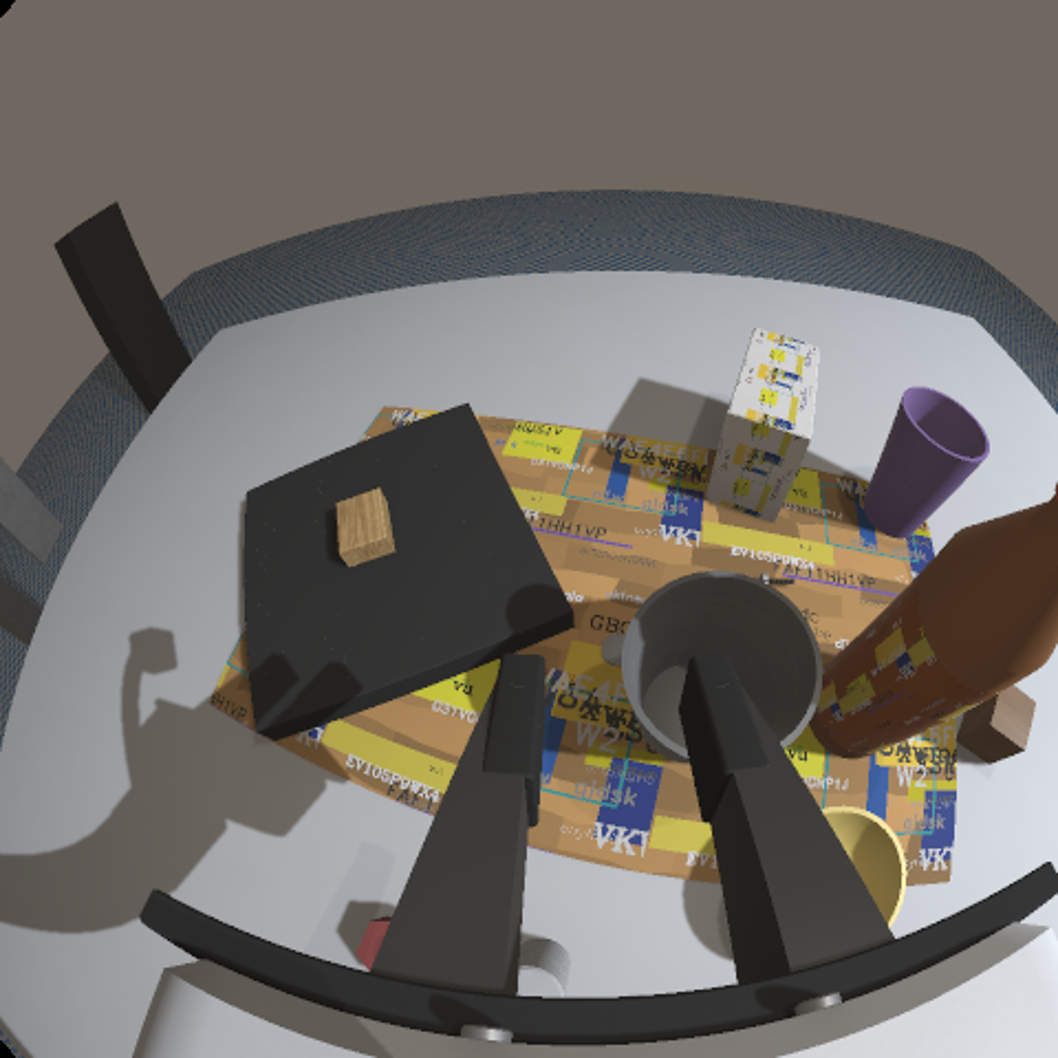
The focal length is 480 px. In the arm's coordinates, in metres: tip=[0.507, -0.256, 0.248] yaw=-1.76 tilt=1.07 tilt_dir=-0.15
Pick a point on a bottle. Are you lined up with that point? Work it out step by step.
Bottle: at (973, 616)
Going straight down, the gripper lands at: (601, 776)
Error right in the picture ≈ 0.123 m
Error up in the picture ≈ 0.018 m
Picture right, in the arm's axes = (cos(yaw), sin(yaw)) = (cos(-1.76), sin(-1.76)) = (-0.188, -0.982)
Picture up, in the arm's axes = (-sin(yaw), cos(yaw)) = (0.982, -0.188)
Move = error right × picture right + error up × picture up = 0.123 × (-0.188, -0.982) + 0.018 × (0.982, -0.188) = (-0.005, -0.124) m
New position = tip + move = (0.507, -0.256) + (-0.005, -0.124) = (0.502, -0.380) m
Distance to move = √((-0.005)² + (-0.124)²) = 0.124 m
Lined up (within 0.02 m)? 0.124 ≥ 0.02, so no
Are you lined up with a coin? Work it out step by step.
Coin: at (613, 649)
Going straight down, the gripper lands at: (601, 776)
Error right in the picture ≈ 0.006 m
Error up in the picture ≈ 0.073 m
Picture right, in the arm's axes = (cos(yaw), sin(yaw)) = (cos(-1.76), sin(-1.76)) = (-0.188, -0.982)
Picture up, in the arm's axes = (-sin(yaw), cos(yaw)) = (0.982, -0.188)
Move = error right × picture right + error up × picture up = 0.006 × (-0.188, -0.982) + 0.073 × (0.982, -0.188) = (0.071, -0.020) m
New position = tip + move = (0.507, -0.256) + (0.071, -0.020) = (0.578, -0.276) m
Distance to move = √(0.071² + (-0.020)²) = 0.074 m
Lined up (within 0.02 m)? 0.074 ≥ 0.02, so no
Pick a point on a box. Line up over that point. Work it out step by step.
Box: at (400, 600)
Going straight down, the gripper lands at: (601, 776)
Error right in the picture ≈ -0.119 m
Error up in the picture ≈ 0.092 m
Picture right, in the arm's axes = (cos(yaw), sin(yaw)) = (cos(-1.76), sin(-1.76)) = (-0.188, -0.982)
Picture up, in the arm's axes = (-sin(yaw), cos(yaw)) = (0.982, -0.188)
Move = error right × picture right + error up × picture up = -0.119 × (-0.188, -0.982) + 0.092 × (0.982, -0.188) = (0.113, 0.100) m
New position = tip + move = (0.507, -0.256) + (0.113, 0.100) = (0.620, -0.156) m
Distance to move = √(0.113² + 0.100²) = 0.151 m
Lined up already (within 0.02 m)? 0.151 ≥ 0.02, so no
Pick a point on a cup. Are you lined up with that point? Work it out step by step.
Cup: at (719, 627)
Going straight down, the gripper lands at: (601, 776)
Error right in the picture ≈ 0.059 m
Error up in the picture ≈ 0.067 m
Picture right, in the arm's axes = (cos(yaw), sin(yaw)) = (cos(-1.76), sin(-1.76)) = (-0.188, -0.982)
Picture up, in the arm's axes = (-sin(yaw), cos(yaw)) = (0.982, -0.188)
Move = error right × picture right + error up × picture up = 0.059 × (-0.188, -0.982) + 0.067 × (0.982, -0.188) = (0.055, -0.071) m
New position = tip + move = (0.507, -0.256) + (0.055, -0.071) = (0.562, -0.327) m
Distance to move = √(0.055² + (-0.071)²) = 0.090 m
Lined up (within 0.02 m)? 0.090 ≥ 0.02, so no
